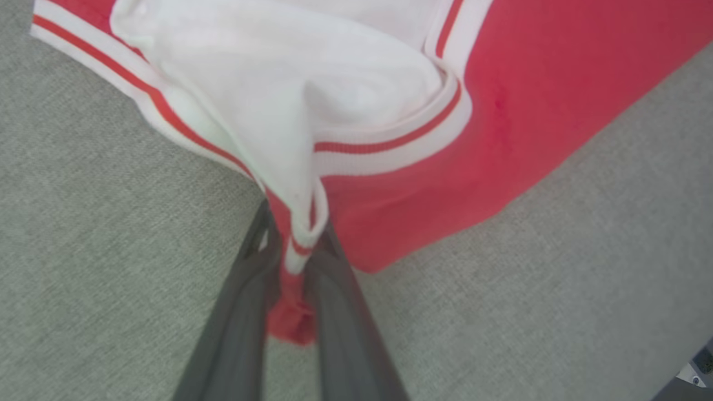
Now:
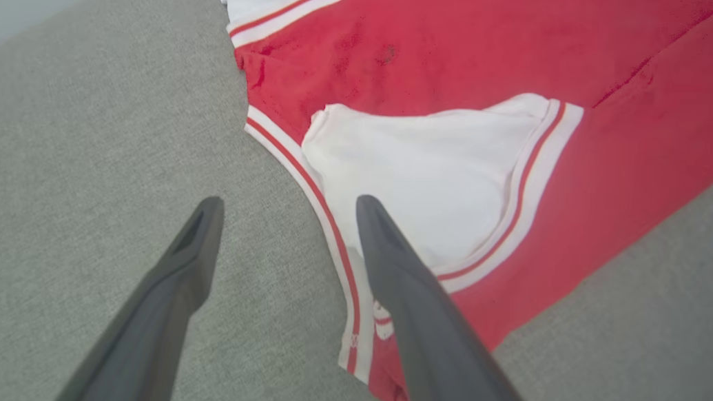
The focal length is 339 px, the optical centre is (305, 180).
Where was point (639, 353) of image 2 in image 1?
[635, 338]
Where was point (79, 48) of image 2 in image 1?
out of view
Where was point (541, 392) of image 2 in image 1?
[531, 397]
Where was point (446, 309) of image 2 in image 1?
on the gripper
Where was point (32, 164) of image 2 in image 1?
out of view
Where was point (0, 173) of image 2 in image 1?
out of view
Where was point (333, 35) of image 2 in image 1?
out of view
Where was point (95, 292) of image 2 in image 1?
out of view
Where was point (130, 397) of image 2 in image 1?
on the gripper
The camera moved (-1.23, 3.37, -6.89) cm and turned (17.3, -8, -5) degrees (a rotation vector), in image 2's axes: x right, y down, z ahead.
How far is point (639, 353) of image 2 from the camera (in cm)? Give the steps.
Same point in image 1: (635, 338)
Lens distortion: too large to triangulate
Estimated depth ≈ 16.4 cm
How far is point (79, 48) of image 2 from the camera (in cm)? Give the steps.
Same point in image 1: out of view, so can't triangulate
Estimated depth ≈ 27.6 cm
